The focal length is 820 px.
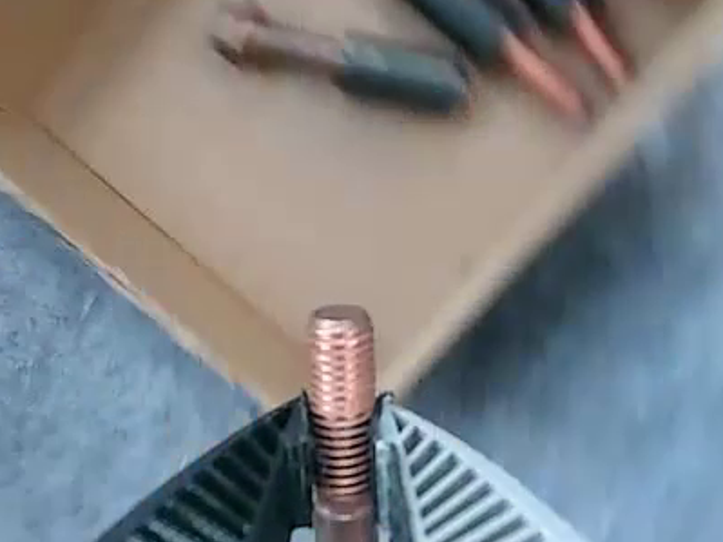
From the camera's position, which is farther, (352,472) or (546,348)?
(546,348)

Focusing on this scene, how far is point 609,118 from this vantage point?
0.231m

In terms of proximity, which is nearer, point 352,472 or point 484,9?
point 352,472

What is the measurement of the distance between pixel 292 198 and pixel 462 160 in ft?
0.173

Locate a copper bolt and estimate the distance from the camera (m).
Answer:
(341, 377), 0.114 m

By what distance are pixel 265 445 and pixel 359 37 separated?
15.8cm

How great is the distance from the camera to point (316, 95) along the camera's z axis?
24.6 cm

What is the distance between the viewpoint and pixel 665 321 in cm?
23.8

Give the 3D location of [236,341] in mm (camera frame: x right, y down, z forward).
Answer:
(-35, 20, 227)

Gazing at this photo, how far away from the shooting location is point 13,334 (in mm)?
277

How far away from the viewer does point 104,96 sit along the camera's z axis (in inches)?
10.12

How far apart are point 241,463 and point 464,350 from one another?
0.150 m

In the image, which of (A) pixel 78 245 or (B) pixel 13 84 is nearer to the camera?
(A) pixel 78 245

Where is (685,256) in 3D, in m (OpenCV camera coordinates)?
(0.094, -0.004, 0.235)

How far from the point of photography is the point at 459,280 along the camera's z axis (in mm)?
244

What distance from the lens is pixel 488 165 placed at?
9.43 inches

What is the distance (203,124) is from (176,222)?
31 mm

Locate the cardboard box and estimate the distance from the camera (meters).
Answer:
(140, 133), 0.256 meters

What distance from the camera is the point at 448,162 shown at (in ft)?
0.792
